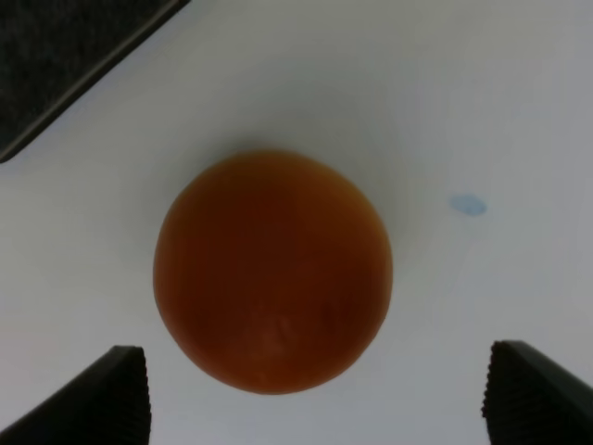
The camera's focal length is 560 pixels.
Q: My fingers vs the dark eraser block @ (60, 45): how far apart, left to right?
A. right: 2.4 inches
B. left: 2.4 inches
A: B
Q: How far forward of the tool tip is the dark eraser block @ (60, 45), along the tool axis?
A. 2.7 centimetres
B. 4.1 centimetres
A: B
